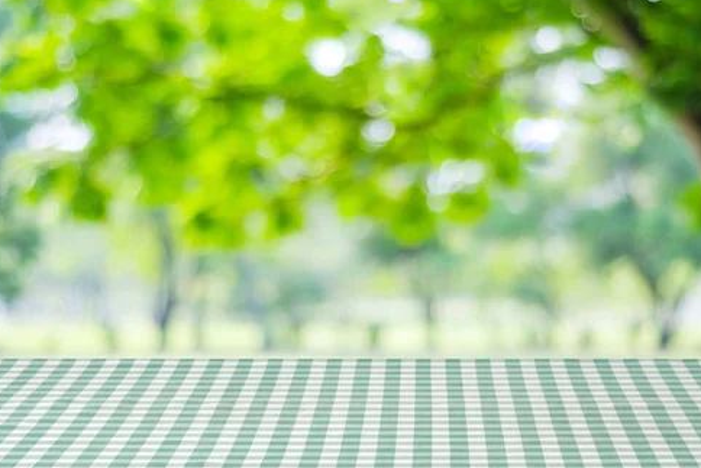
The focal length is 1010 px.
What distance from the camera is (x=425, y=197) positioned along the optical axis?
3423 mm

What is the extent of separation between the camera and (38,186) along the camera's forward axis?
283 centimetres

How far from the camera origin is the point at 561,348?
36.8 feet

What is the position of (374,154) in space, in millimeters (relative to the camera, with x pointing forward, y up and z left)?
(3246, 255, -77)

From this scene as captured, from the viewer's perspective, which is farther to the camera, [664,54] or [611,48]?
[611,48]

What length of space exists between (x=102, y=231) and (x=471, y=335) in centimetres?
422

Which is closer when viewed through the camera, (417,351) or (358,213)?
(358,213)

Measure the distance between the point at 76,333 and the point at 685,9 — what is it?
9049 mm

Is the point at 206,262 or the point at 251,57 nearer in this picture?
the point at 251,57

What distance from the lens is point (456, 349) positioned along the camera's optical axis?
37.1ft

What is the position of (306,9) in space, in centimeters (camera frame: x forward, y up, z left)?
(313, 69, 14)

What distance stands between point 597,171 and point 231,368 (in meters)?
10.6

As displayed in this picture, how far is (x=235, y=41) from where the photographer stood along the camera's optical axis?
325 cm

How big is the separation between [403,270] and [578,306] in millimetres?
2000

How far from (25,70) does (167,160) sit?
463 millimetres

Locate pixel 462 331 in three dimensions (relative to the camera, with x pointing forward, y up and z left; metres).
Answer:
(11.24, -1.08, -1.25)

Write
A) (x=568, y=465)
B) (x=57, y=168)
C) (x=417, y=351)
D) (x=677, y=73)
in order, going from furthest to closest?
(x=417, y=351) > (x=57, y=168) > (x=677, y=73) > (x=568, y=465)

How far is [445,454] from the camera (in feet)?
2.13

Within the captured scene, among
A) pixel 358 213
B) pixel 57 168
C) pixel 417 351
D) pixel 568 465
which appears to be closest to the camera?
pixel 568 465

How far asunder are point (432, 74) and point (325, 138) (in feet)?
1.44

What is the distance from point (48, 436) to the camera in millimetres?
696

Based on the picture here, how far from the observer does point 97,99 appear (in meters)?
2.91

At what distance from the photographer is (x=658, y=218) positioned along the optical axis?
1069 centimetres
